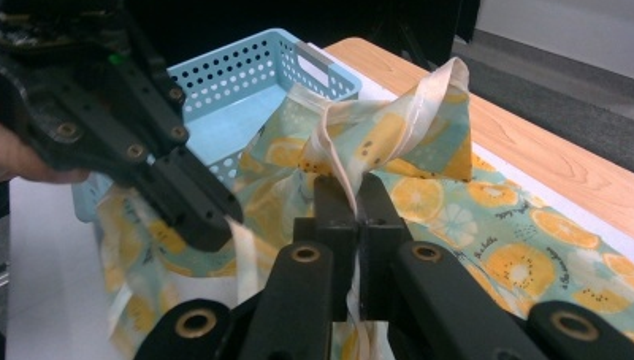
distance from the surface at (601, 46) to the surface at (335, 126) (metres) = 1.740
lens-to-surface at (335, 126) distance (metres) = 0.121
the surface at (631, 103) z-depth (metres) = 1.326
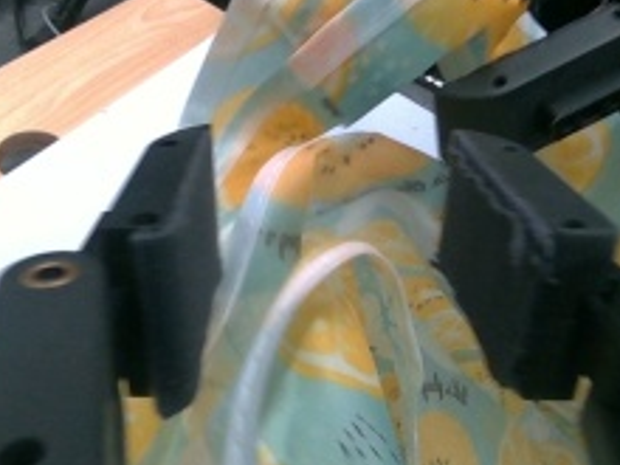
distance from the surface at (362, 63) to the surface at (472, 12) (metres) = 0.028
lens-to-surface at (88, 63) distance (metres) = 0.496
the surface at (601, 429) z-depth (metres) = 0.079
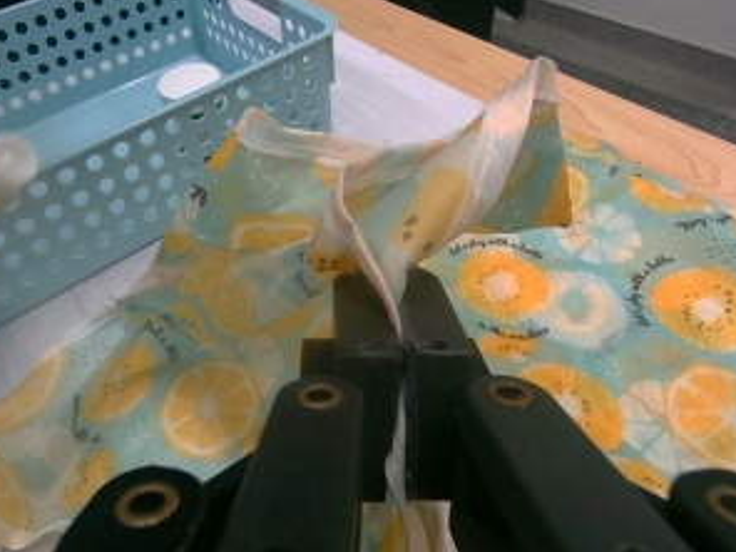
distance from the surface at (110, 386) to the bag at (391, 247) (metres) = 0.193
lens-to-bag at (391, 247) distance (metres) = 0.108
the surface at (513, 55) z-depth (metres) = 0.477
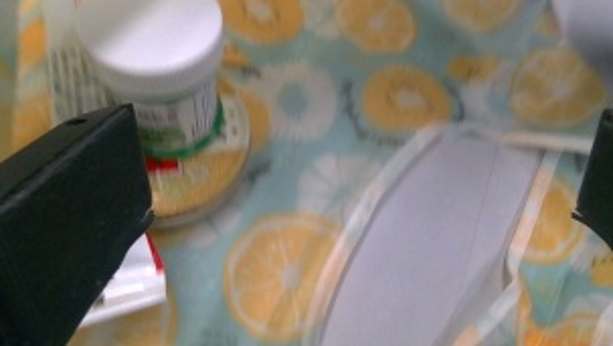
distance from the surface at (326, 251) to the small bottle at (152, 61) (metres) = 0.100
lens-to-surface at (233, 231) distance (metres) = 0.183
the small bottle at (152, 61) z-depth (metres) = 0.124
